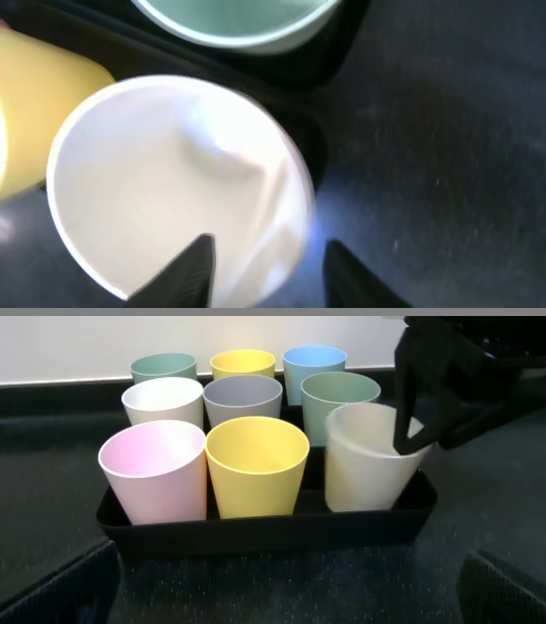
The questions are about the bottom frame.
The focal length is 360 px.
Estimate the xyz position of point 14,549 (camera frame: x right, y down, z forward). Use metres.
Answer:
(-0.225, 0.069, 0.310)

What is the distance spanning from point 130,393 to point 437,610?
1.084 ft

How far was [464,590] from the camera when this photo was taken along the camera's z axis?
3.51 inches

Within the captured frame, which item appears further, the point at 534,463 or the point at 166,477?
the point at 534,463

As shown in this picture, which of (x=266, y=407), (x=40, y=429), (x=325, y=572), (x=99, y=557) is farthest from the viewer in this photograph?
(x=40, y=429)

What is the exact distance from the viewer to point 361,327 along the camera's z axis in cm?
47.5

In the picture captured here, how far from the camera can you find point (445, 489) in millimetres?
370

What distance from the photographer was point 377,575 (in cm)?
28.3

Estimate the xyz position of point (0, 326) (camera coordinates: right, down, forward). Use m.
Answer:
(-0.354, -0.186, 0.451)

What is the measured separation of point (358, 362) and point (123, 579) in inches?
15.85

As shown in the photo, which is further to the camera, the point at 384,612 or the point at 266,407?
the point at 266,407

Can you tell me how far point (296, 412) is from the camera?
0.418 meters

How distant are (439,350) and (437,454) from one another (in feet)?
0.853

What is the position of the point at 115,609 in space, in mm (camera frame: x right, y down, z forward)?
(-114, 100, 260)

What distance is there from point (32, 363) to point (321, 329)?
1.303 feet

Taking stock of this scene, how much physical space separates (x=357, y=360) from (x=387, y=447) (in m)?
0.237

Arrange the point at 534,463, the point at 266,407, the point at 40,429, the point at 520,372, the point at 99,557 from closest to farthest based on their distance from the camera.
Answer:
the point at 99,557
the point at 520,372
the point at 266,407
the point at 534,463
the point at 40,429

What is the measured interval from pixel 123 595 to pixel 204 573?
61 millimetres

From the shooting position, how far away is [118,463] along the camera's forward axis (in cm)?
27.8

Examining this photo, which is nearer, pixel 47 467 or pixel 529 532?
pixel 529 532

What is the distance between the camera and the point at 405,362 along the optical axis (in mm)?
223

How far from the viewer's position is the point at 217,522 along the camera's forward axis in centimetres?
26.9

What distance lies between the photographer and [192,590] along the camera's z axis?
0.274m
